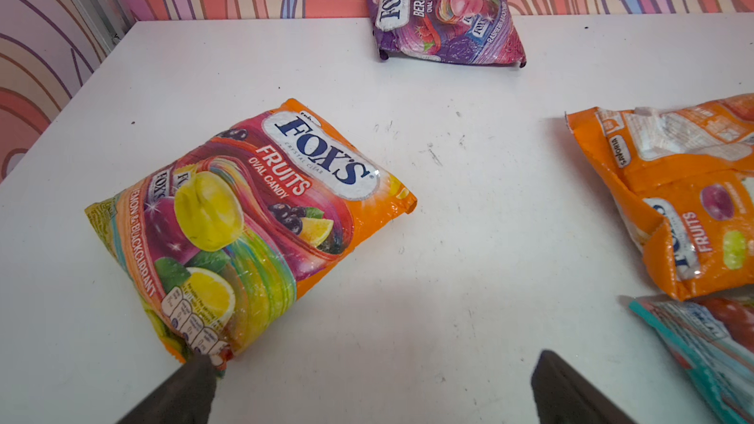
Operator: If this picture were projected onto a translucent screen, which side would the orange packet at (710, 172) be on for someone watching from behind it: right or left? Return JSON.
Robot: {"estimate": "left"}
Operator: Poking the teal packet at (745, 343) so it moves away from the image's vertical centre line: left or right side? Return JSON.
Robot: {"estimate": "left"}
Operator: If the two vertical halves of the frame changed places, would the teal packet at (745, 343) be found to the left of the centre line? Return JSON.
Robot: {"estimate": "yes"}
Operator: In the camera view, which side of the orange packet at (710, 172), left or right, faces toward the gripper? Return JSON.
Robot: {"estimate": "left"}
